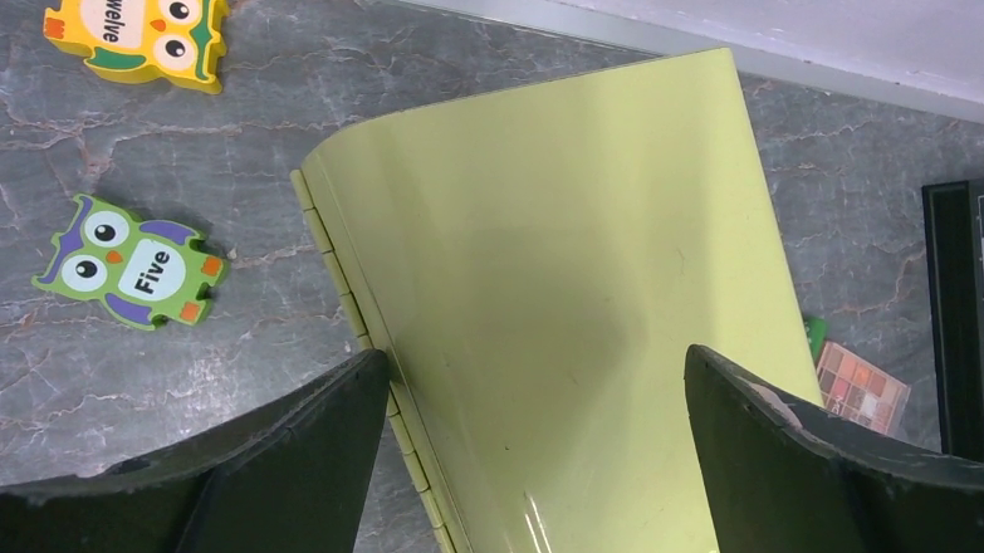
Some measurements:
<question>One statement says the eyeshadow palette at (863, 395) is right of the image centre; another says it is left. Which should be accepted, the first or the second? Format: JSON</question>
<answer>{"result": "the first"}</answer>
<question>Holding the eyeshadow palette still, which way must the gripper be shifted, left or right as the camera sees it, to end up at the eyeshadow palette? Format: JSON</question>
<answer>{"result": "right"}</answer>
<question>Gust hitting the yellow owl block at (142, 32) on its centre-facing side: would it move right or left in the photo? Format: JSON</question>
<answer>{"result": "left"}</answer>
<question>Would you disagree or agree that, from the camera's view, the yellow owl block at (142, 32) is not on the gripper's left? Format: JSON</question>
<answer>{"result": "disagree"}</answer>
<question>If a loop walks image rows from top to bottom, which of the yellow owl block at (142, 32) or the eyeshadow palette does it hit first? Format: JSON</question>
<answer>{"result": "the yellow owl block"}</answer>
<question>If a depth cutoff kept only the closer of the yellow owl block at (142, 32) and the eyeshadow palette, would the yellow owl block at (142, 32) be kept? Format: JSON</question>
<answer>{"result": "yes"}</answer>
